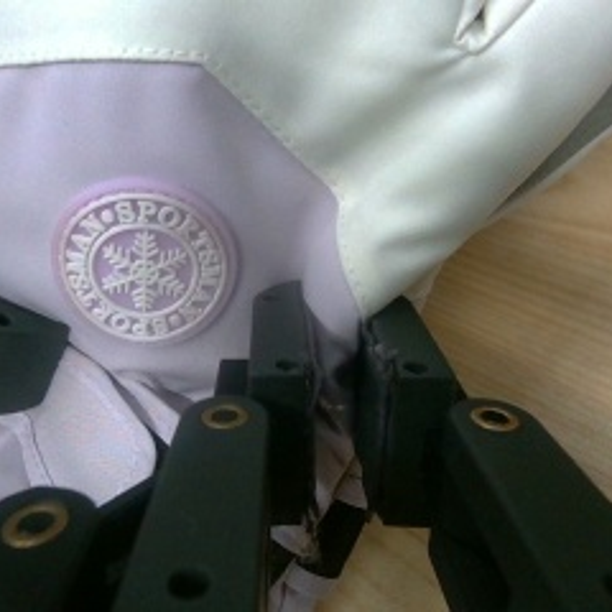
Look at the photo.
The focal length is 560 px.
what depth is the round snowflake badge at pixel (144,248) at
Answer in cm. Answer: 9.2 centimeters or so.
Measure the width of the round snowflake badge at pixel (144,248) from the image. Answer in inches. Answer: Something like 1.1 inches.
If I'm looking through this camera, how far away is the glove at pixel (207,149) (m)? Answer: Maybe 0.086 meters.
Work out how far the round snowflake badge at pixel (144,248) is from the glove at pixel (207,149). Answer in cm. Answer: The distance is about 2.0 centimeters.
